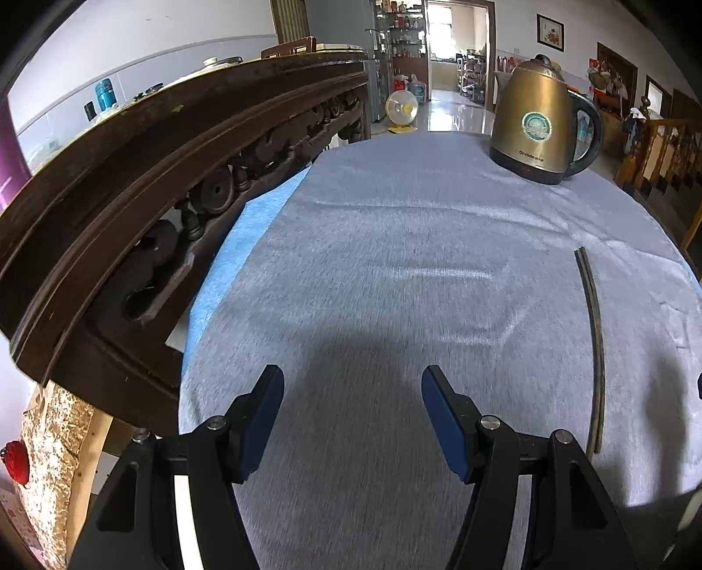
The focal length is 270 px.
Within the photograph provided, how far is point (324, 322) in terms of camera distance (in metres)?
0.215

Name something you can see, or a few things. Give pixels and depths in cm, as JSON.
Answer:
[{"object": "grey tablecloth", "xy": [395, 245], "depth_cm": 26.4}, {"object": "brass electric kettle", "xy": [542, 127], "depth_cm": 27.4}, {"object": "dark carved wooden cabinet", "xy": [153, 184], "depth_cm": 18.1}]

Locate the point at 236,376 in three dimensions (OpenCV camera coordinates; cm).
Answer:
(-8.7, 5.8, 18.7)

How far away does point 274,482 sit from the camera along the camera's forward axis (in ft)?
0.466

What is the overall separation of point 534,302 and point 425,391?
0.553ft

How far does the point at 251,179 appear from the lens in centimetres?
33.5

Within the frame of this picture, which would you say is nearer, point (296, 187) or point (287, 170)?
point (296, 187)

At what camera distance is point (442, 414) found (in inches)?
3.49

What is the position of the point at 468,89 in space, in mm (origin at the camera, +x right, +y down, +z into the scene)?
(2001, -3584, 3164)

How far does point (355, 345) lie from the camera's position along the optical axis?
7.92 inches

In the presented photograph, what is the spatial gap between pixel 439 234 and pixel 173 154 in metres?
0.288

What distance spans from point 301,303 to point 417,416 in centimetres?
13.1

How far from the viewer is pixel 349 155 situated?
1.370ft

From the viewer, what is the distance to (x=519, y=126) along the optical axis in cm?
30.0

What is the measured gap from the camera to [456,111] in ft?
8.953

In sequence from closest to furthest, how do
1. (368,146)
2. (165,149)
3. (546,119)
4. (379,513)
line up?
(379,513) < (165,149) < (546,119) < (368,146)

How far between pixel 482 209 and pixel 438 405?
0.285 m

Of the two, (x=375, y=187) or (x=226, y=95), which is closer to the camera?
(x=226, y=95)
